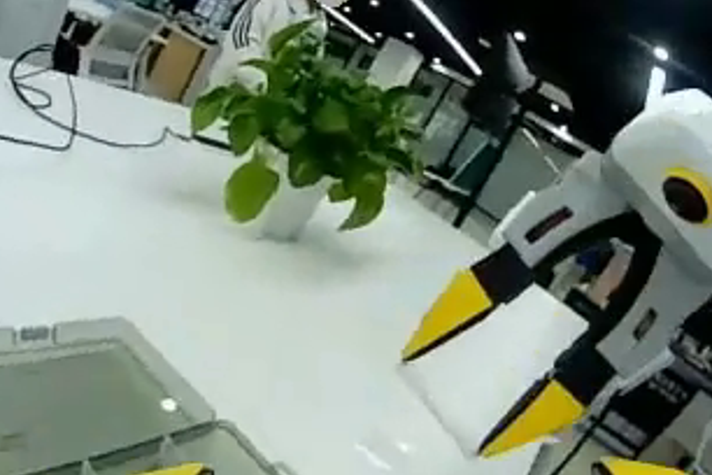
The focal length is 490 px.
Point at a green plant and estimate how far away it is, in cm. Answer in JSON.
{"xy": [336, 126], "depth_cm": 65.4}
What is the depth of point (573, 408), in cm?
19.6
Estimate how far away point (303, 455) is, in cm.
36.2
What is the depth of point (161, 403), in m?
0.28
